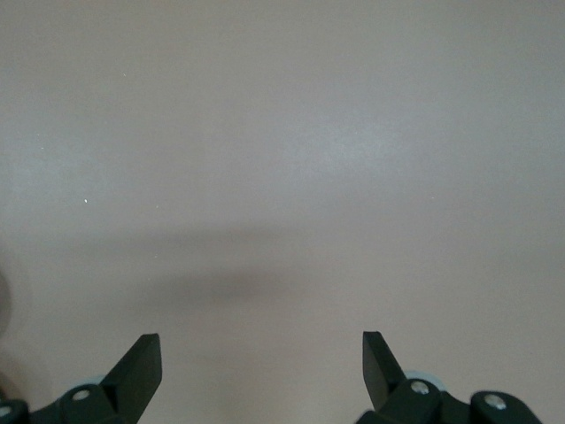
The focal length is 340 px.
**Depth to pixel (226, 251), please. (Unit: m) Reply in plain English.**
Pixel (226, 251) has a depth from the camera of 0.564 metres.

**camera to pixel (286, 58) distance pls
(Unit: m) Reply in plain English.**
The range from the camera to pixel (286, 58) is 0.534 metres.

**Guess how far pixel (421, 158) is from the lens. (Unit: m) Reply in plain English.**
The image puts pixel (421, 158) at a depth of 0.541 metres.

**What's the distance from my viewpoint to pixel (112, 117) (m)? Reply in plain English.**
The range from the camera to pixel (112, 117) is 0.550 metres.

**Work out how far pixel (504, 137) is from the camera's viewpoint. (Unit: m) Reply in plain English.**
The estimated depth of pixel (504, 137) from the camera is 0.534 metres.

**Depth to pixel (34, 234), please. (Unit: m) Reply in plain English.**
By my estimate, pixel (34, 234) is 0.571 metres from the camera.

